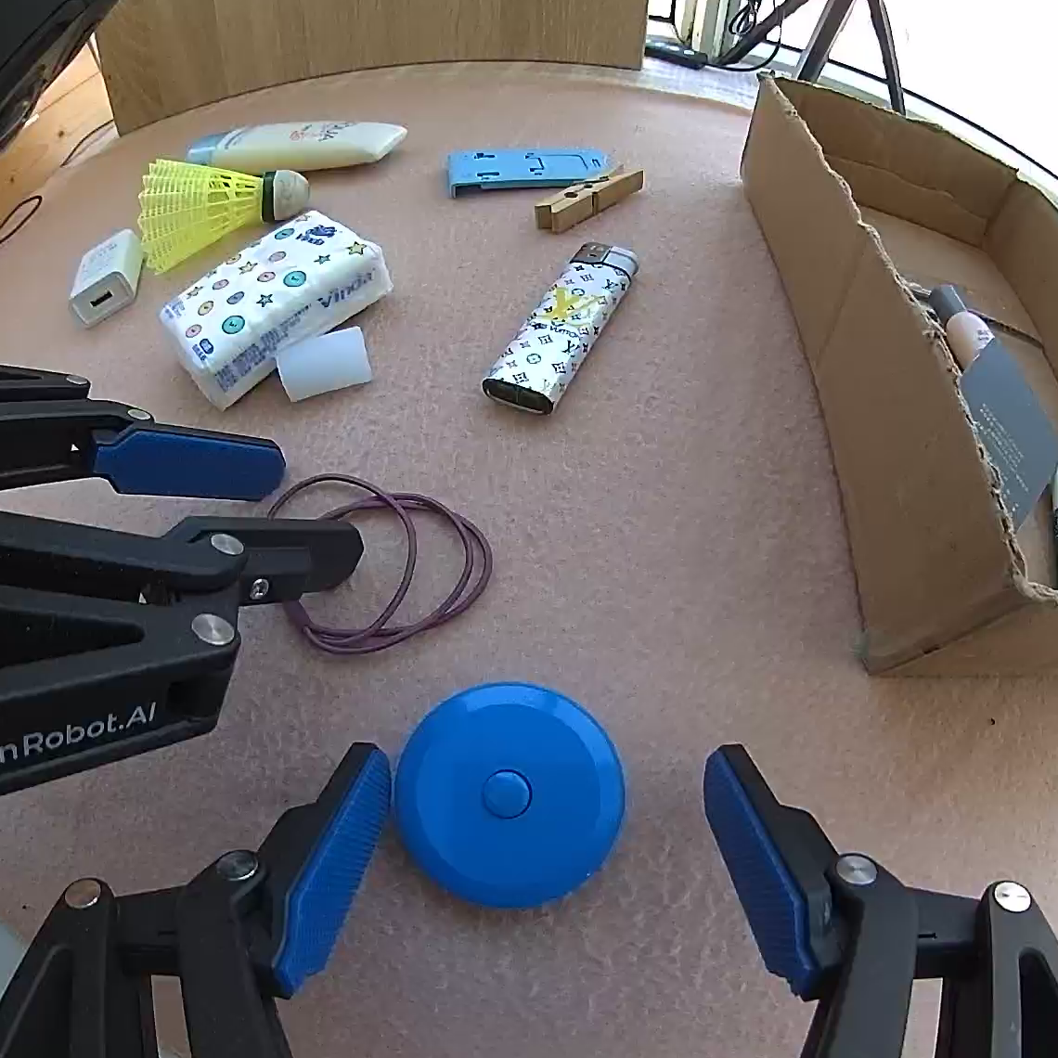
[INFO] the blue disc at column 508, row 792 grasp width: 48mm
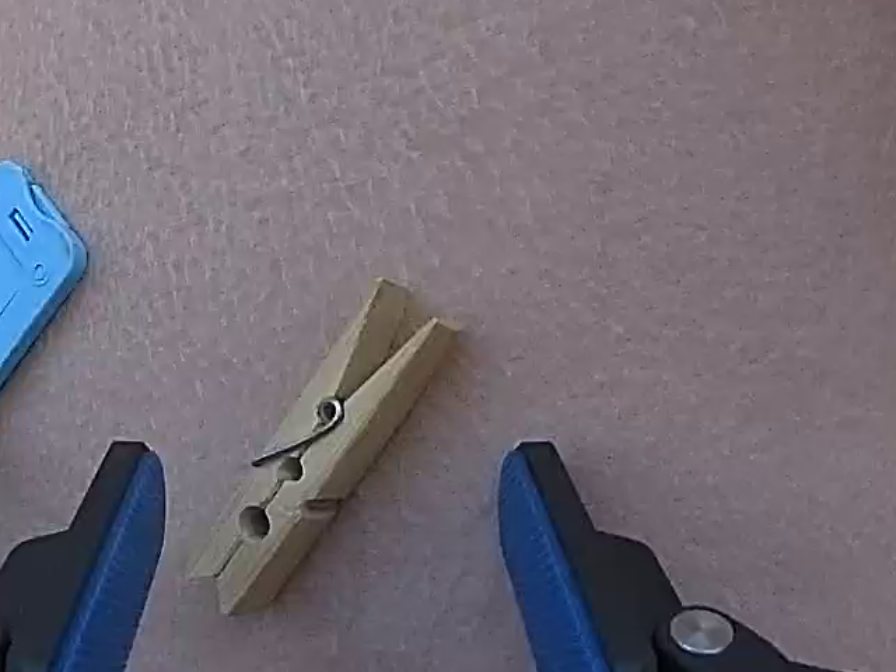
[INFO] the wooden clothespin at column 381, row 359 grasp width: 15mm
